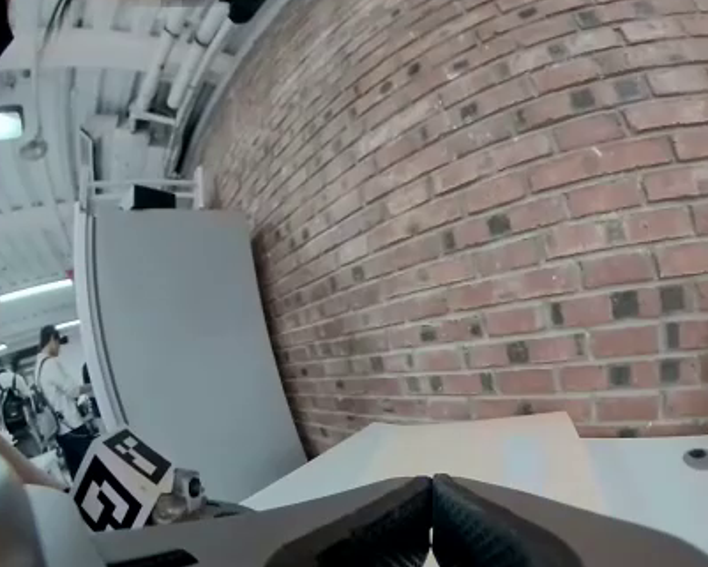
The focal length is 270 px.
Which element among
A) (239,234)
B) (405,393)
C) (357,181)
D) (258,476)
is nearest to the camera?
(405,393)

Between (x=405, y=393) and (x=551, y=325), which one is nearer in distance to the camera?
(x=551, y=325)

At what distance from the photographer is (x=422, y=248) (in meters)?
0.568

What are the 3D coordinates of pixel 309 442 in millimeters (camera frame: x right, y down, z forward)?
(-212, 641, 999)

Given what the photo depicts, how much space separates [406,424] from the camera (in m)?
0.619

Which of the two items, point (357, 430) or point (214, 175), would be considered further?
point (214, 175)

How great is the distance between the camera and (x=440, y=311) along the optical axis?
53.9cm

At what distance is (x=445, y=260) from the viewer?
528 mm

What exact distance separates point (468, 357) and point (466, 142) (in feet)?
1.450

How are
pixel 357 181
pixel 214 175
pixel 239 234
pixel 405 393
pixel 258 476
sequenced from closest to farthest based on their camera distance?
pixel 405 393, pixel 357 181, pixel 258 476, pixel 239 234, pixel 214 175

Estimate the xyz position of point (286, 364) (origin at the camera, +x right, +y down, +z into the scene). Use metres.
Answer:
(-0.275, 0.311, 1.044)

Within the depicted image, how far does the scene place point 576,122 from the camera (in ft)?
1.106

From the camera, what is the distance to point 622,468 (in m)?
0.196

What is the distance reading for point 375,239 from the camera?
66.7 cm

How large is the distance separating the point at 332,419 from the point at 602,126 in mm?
1051

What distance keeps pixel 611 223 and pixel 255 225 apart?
118.5cm

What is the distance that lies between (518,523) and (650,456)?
454 millimetres

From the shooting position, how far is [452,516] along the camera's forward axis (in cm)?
6.6

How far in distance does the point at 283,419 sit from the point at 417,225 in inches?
31.70

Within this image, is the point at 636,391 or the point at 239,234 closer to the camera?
the point at 636,391

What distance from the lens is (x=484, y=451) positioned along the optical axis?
0.307 meters

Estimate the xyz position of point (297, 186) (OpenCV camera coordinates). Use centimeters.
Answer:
(-19.2, -32.1, 91.3)

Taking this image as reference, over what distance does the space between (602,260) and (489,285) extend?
0.207 meters
